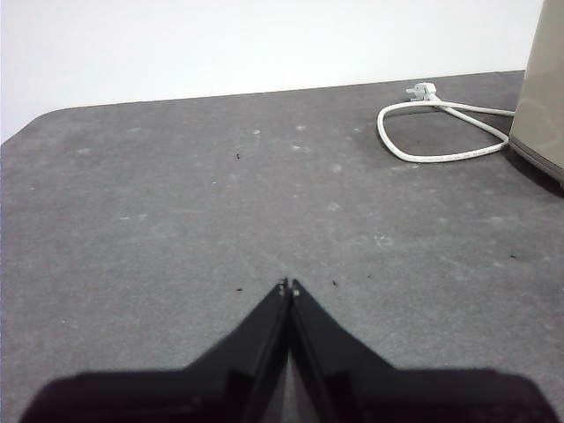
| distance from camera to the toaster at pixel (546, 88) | 0.388 metres |
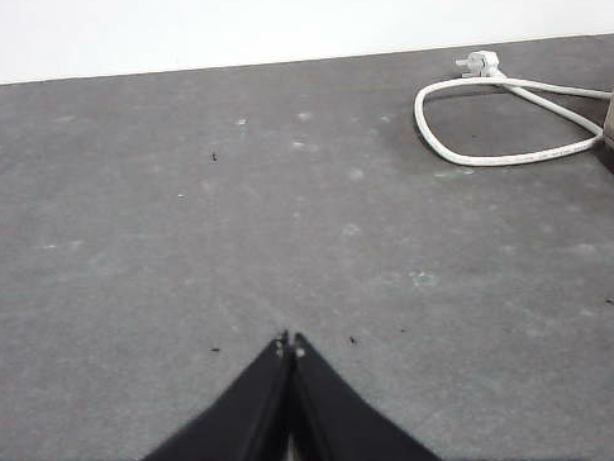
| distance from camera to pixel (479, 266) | 0.360 metres |
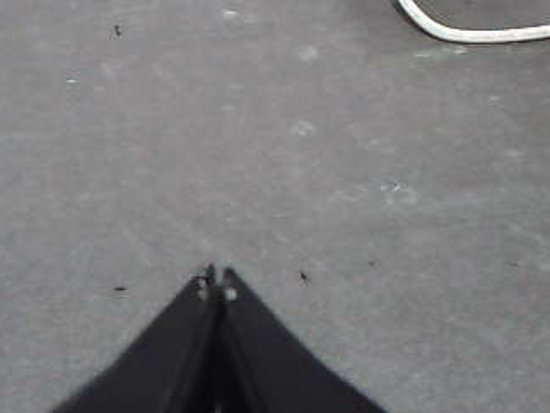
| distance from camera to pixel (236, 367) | 0.099 metres |
